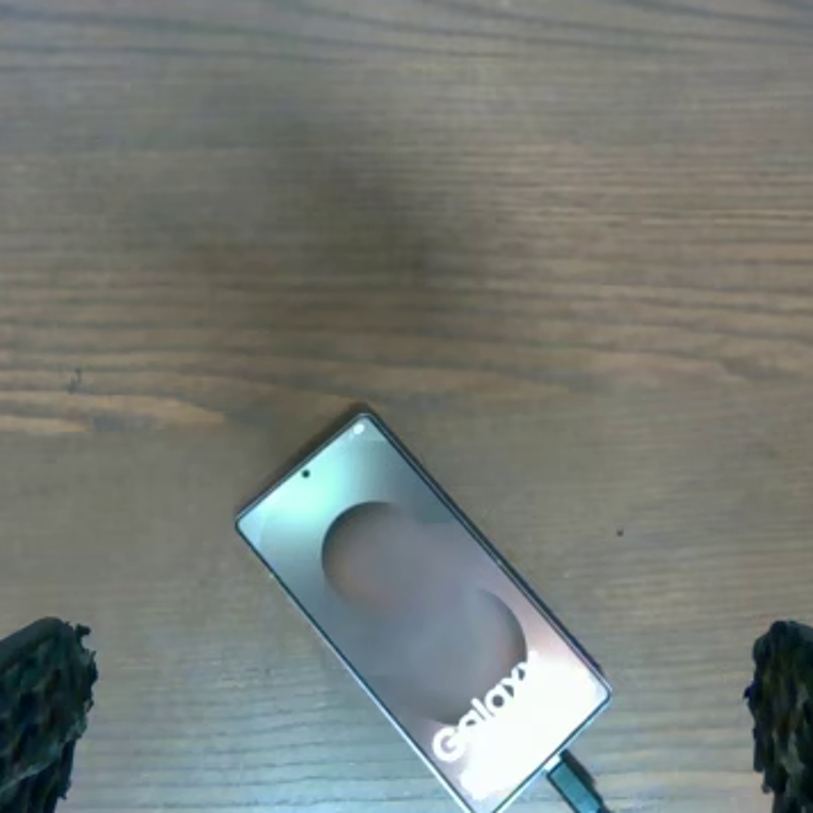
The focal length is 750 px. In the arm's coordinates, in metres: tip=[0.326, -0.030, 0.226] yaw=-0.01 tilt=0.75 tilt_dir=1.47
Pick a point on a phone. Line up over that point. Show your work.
Phone: pixel (485, 686)
Spot straight below the gripper: (377, 638)
Offset right in the picture ≈ 0.045 m
Offset up in the picture ≈ -0.019 m
Picture right, in the arm's axes = (cos(yaw), sin(yaw)) = (cos(-0.01), sin(-0.01)) = (1.000, -0.010)
Picture up, in the arm's axes = (-sin(yaw), cos(yaw)) = (0.010, 1.000)
Move = offset right × picture right + offset up × picture up = 0.045 × (1.000, -0.010) + (-0.019) × (0.010, 1.000) = (0.045, -0.019) m
New position = tip + move = (0.326, -0.030) + (0.045, -0.019) = (0.371, -0.049) m
Length of the move = √(0.045² + (-0.019)²) = 0.049 m
Lined up before the move (within 0.02 m)? 0.049 ≥ 0.02, so no
